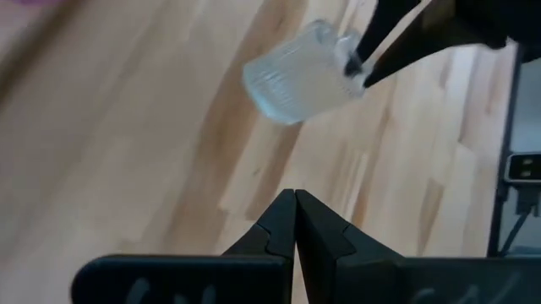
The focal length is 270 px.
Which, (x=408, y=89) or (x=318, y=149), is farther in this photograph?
(x=408, y=89)

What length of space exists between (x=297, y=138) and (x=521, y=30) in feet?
0.57

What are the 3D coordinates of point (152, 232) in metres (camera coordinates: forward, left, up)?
(0.206, 0.090, -0.059)

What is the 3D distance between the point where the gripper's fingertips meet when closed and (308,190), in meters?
0.16

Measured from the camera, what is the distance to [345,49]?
174 millimetres

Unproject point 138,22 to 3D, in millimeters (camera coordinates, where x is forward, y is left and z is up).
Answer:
(220, 109, 107)

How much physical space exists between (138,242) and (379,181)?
0.24m

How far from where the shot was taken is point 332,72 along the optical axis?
0.585 ft

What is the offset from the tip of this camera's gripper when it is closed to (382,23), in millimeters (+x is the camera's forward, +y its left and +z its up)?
(42, -51, 92)

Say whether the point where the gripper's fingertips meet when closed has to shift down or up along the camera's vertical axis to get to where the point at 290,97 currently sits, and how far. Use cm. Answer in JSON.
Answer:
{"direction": "up", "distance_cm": 6.1}

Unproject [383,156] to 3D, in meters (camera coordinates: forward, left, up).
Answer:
(0.310, -0.126, -0.002)

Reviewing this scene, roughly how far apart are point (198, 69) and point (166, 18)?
0.05 meters

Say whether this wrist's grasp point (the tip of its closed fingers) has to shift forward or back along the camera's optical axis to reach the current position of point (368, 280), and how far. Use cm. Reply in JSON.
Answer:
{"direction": "back", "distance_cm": 6.4}

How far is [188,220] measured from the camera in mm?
217

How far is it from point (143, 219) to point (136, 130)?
0.224 ft

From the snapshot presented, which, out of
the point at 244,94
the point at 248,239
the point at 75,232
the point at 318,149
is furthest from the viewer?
the point at 318,149

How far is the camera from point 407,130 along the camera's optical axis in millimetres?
330

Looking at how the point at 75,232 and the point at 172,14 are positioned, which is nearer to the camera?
the point at 75,232

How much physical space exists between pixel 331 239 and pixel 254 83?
0.16 meters

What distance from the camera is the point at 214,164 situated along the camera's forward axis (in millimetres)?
231

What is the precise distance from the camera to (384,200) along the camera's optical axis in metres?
0.30

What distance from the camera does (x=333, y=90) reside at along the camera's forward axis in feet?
0.62

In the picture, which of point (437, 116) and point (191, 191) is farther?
point (437, 116)

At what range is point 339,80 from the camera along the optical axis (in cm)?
18.2

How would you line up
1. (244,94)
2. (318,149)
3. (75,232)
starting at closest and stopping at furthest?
1. (75,232)
2. (244,94)
3. (318,149)

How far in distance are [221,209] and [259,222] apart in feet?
0.53

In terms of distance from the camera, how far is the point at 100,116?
201 mm
